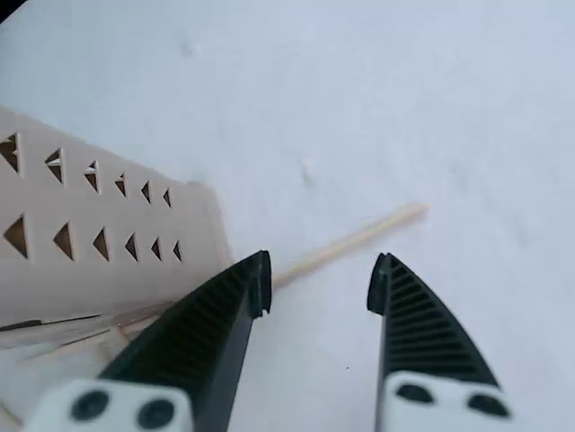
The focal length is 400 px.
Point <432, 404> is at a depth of 73 millimeters.
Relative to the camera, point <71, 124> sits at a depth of 289 millimeters.
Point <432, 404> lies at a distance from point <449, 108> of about 174 millimeters.
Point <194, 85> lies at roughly 262 millimeters from the camera.
